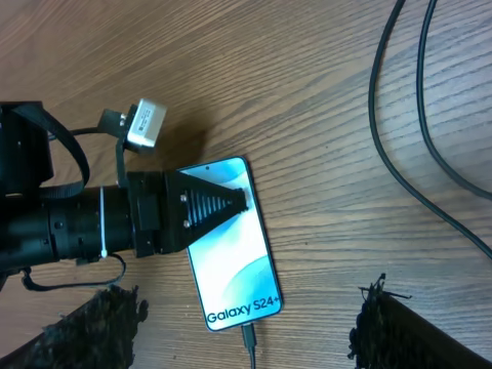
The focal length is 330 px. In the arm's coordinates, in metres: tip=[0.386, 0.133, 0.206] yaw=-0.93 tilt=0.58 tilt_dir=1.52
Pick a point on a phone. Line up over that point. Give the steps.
Phone: at (232, 267)
Spot straight below the gripper: (364, 208)
Gap right in the picture ≈ -0.119 m
Gap up in the picture ≈ -0.063 m
Picture right, in the arm's axes = (cos(yaw), sin(yaw)) = (cos(-0.93), sin(-0.93)) = (0.598, -0.802)
Picture up, in the arm's axes = (-sin(yaw), cos(yaw)) = (0.802, 0.598)
Move = gap right × picture right + gap up × picture up = -0.119 × (0.598, -0.802) + (-0.063) × (0.802, 0.598) = (-0.122, 0.058) m
Goal = tip + move = (0.386, 0.133) + (-0.122, 0.058) = (0.264, 0.191) m
Distance to move = √((-0.122)² + 0.058²) = 0.135 m
Lined up to begin with (within 0.02 m)? 0.135 ≥ 0.02, so no
